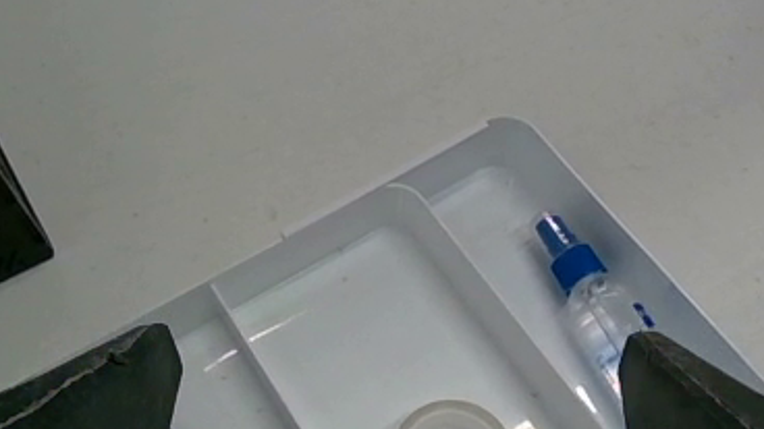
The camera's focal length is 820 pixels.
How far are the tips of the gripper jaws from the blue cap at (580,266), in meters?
The blue cap at (580,266) is 0.248 m away.
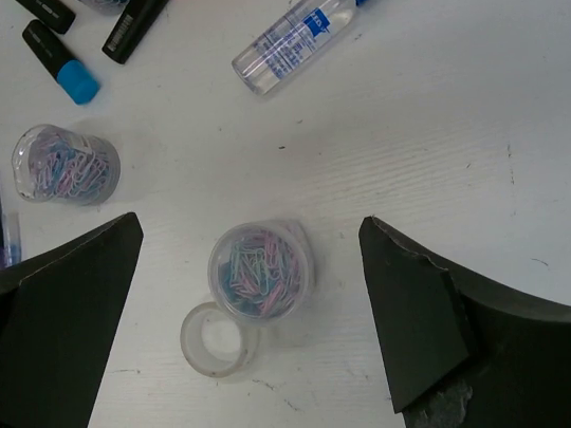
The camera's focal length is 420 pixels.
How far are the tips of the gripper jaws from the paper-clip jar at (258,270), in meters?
The paper-clip jar at (258,270) is 0.090 m away.
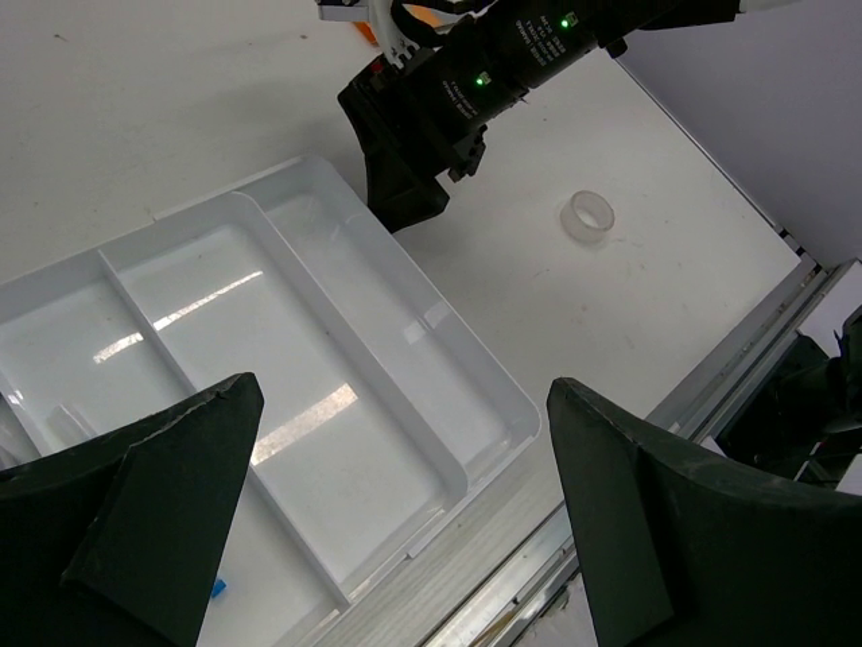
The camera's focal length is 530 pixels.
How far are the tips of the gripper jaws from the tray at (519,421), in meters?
The tray at (519,421) is 0.255 m away.
